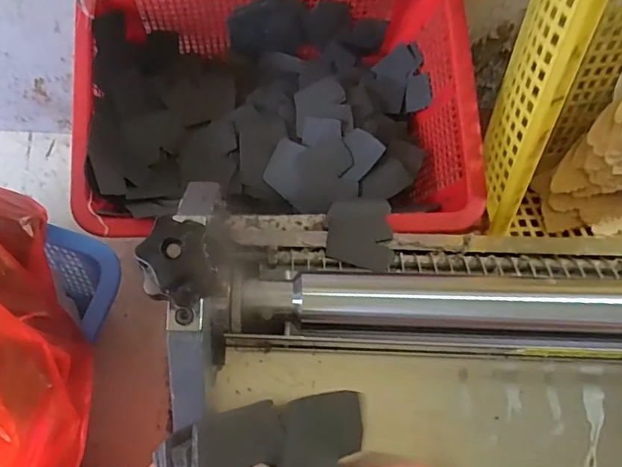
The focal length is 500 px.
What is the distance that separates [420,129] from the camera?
592mm

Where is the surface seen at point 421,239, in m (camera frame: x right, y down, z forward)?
(0.095, 0.007, 0.463)

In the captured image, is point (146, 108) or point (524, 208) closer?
point (146, 108)

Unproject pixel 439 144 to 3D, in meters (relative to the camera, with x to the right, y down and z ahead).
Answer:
(0.131, -0.091, 0.561)

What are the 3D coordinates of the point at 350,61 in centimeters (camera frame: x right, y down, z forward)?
(4.4, -20.4, 63.3)

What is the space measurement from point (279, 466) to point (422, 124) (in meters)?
0.42

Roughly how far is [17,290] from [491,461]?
372 millimetres

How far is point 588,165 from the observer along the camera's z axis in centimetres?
59.6

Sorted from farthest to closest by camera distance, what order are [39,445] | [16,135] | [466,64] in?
[16,135] > [466,64] > [39,445]

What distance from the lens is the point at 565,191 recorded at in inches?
24.16

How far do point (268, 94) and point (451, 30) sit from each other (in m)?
0.20

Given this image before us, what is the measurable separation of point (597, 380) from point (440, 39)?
1.196 ft

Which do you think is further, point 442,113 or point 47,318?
point 442,113

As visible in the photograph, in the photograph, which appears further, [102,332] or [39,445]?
[102,332]

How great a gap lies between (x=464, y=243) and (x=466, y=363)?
0.410 feet

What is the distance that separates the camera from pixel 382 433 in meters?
0.35

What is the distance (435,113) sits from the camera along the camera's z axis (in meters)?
0.57

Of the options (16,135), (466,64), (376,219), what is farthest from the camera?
(16,135)

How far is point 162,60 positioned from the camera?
2.015 feet

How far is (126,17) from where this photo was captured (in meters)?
0.57

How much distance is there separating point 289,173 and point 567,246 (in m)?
0.27

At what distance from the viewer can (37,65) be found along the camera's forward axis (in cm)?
64.5

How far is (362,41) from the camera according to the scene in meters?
0.64
